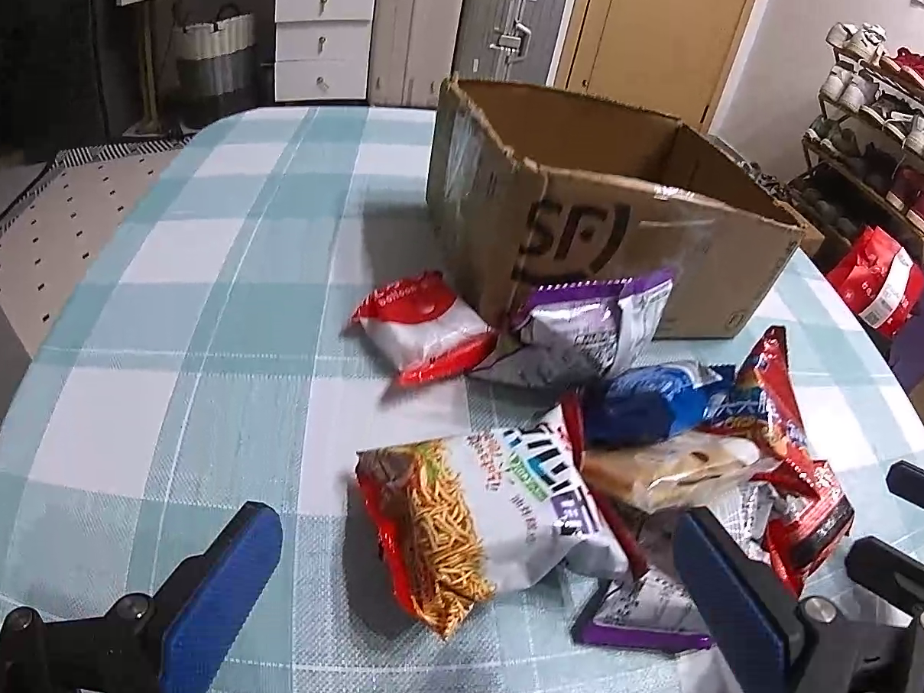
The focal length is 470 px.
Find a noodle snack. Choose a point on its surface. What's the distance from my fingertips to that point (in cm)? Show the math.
Where the fingertips would meet: at (478, 498), depth ≈ 13.1 cm
Noodle snack: at (474, 518), depth ≈ 15.1 cm
Forward = object depth − fingertip depth = 15.1 − 13.1 = 2.0 cm
Right of the fingertips ≈ -0.1 cm
Down from the fingertips ≈ 1.2 cm
Straight-line distance = √(forward² + right² + down²) = √(2.0² + (-0.1)² + 1.2²) = 2.3 cm
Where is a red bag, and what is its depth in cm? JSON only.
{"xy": [877, 280], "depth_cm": 82.6}
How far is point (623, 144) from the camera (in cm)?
34.4
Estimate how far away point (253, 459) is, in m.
0.195
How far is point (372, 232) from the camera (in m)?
0.327
